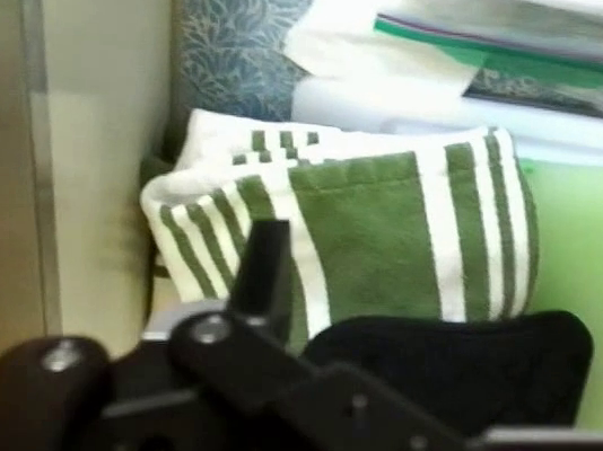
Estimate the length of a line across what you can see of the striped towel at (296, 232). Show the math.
True span ≈ 16.9 cm
Edges: (150, 223), (535, 247)
Apparent span = √((535 − 150)² + (247 − 223)²) = 386 px
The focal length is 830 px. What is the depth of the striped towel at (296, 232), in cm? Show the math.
Distance from the camera = focal length × true span / apparent span = 830 × 16.9 / 386 = 36.3 cm
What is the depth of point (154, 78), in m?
0.386
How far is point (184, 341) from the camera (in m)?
0.112
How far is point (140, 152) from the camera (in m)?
0.382
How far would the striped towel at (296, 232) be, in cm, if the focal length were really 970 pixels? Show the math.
Distance from the camera = focal length × true span / apparent span = 970 × 16.9 / 386 = 42.5 cm
